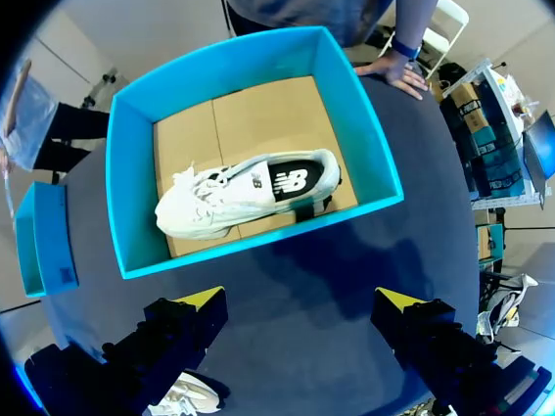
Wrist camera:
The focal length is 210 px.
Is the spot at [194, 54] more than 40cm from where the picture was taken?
No.

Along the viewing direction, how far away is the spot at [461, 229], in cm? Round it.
~33cm.

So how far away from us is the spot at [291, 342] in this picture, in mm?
~329mm.

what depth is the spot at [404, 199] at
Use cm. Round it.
~34cm.

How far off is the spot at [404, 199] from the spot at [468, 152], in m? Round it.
~1.09m.

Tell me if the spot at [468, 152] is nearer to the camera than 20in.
No.

